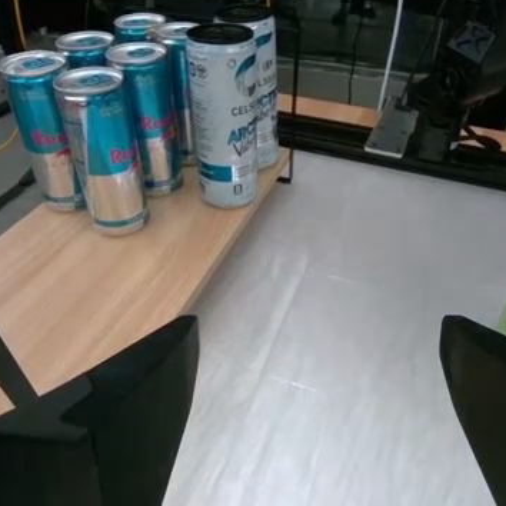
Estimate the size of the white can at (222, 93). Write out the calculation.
Physical size ≈ 15.5 cm
Endpoints: (222, 25), (222, 206)
Size in the image = 206 - 25 = 181 px
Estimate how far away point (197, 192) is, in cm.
46.5
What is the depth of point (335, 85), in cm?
336.0
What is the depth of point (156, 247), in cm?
39.5
